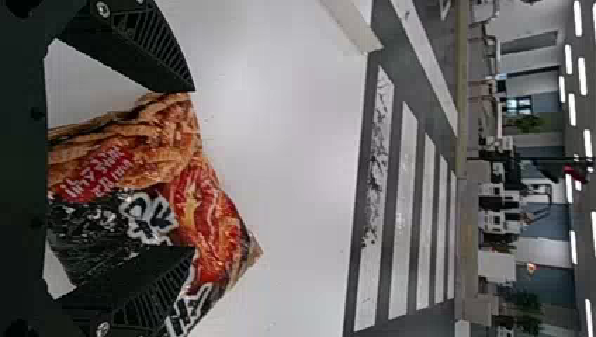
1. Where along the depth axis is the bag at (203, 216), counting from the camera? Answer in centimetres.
approx. 28.1 cm
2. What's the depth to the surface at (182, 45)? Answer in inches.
approx. 12.9 in
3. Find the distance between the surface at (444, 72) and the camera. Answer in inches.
approx. 207.2 in
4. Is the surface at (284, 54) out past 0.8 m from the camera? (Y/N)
N
